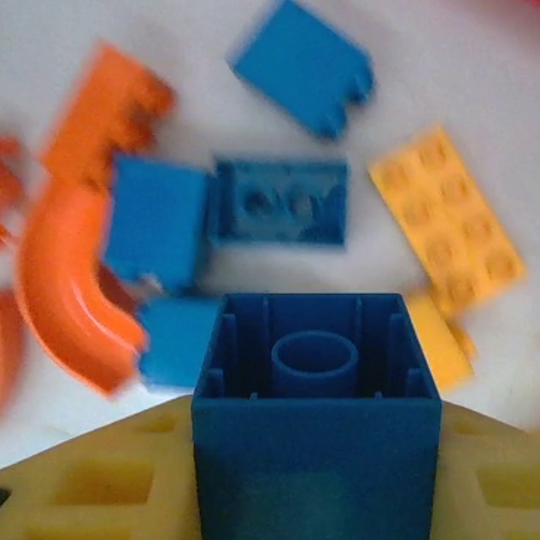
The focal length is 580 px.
<question>After rotating the image 180 degrees, does the blue brick seen at (159, 197) appear to the left of the blue lego seen at (316, 407)?</question>
<answer>no</answer>
<question>Suppose the planner flips the frame vertically. Which side, left or right, holds the blue brick seen at (159, 197)?</question>
<answer>left</answer>
